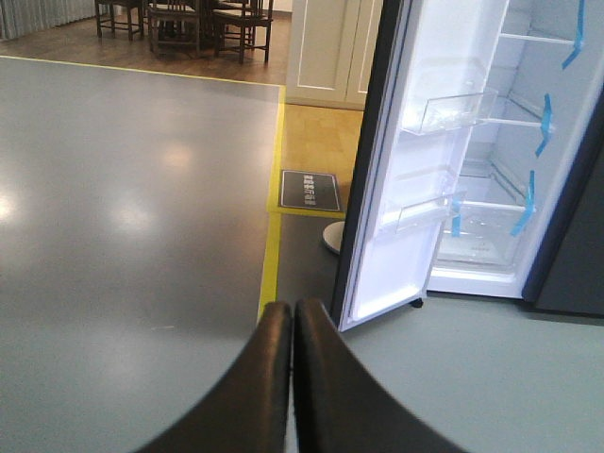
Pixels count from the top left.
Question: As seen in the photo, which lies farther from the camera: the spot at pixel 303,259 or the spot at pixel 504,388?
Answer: The spot at pixel 303,259.

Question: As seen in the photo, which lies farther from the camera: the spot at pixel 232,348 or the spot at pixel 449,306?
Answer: The spot at pixel 449,306.

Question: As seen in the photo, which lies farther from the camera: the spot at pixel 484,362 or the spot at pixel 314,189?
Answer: The spot at pixel 314,189.

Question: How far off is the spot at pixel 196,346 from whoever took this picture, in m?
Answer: 1.3 m.

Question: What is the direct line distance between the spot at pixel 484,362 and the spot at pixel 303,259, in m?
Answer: 0.7 m.

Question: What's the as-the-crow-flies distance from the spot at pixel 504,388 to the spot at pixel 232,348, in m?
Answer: 0.8 m.

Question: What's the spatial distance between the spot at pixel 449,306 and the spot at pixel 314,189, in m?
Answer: 1.0 m.

